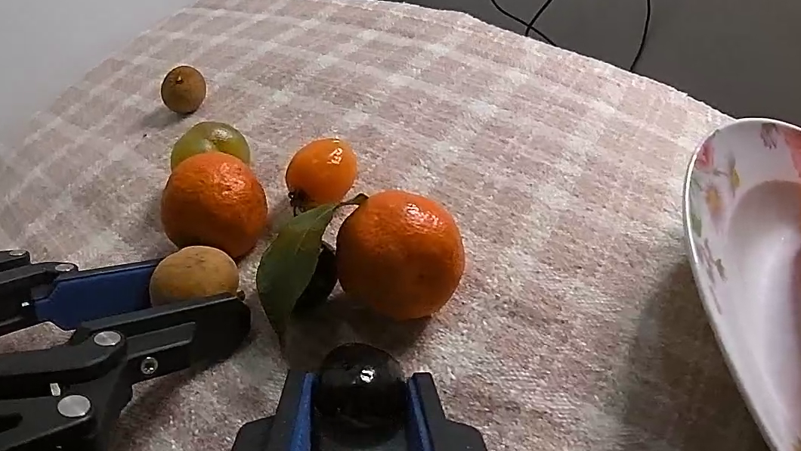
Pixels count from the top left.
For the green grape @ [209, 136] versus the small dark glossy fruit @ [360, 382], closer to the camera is the small dark glossy fruit.
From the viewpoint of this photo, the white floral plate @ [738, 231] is 12.5cm away.
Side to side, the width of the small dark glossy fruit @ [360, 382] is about 2.3cm.
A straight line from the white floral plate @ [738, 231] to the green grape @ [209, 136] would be 20.9cm long.
